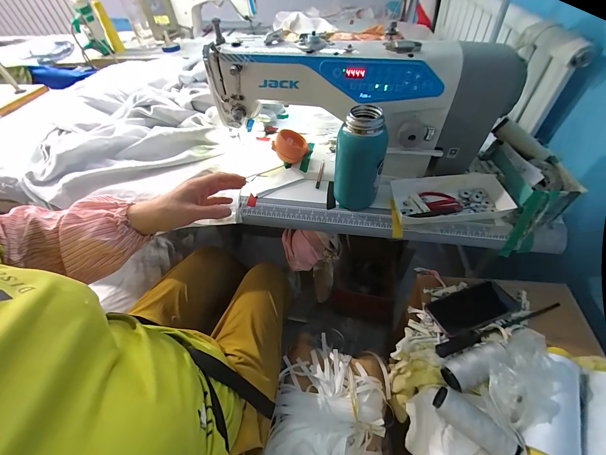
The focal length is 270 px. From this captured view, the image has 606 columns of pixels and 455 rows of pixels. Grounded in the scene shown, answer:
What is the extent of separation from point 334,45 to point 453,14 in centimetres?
106.1

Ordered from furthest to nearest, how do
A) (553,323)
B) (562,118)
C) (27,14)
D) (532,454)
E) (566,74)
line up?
(27,14), (562,118), (566,74), (553,323), (532,454)

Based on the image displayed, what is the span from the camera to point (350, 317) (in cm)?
111.8

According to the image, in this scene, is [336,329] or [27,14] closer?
[336,329]

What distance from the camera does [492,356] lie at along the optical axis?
1.447 feet

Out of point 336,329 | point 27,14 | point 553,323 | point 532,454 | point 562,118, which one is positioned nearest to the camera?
point 532,454

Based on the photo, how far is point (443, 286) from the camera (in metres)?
0.582

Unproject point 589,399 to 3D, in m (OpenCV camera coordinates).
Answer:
(0.436, 0.262, 0.404)

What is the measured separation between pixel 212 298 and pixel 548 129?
94.4 centimetres

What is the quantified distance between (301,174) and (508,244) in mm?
408

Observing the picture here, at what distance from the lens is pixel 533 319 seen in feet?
1.718

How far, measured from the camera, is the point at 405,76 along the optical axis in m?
0.408

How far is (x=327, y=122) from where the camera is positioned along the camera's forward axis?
67.7 cm

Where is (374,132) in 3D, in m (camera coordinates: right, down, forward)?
(0.103, -0.137, 0.383)

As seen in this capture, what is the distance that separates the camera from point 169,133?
24.57 inches

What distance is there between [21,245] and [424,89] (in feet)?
1.936

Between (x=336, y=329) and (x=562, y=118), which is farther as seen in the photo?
(x=336, y=329)

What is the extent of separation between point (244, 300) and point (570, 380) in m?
0.574

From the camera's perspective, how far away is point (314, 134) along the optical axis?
2.292ft

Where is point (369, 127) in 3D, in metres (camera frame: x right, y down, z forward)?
(0.095, -0.143, 0.381)

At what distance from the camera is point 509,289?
56.5cm

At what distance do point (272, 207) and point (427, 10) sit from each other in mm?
1562

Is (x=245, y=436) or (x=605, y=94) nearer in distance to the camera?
(x=245, y=436)
